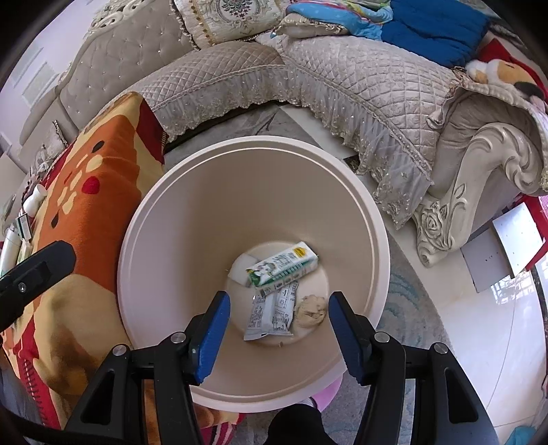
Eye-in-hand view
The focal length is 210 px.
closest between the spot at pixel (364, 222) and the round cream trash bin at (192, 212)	the spot at pixel (364, 222)
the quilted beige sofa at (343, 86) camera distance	0.459 meters
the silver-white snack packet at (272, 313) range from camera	0.354 meters
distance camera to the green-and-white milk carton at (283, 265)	0.353 meters
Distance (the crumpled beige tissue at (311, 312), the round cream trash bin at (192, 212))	0.243 meters
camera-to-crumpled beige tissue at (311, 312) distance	0.339 meters
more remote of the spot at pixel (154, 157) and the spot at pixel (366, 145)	the spot at pixel (366, 145)
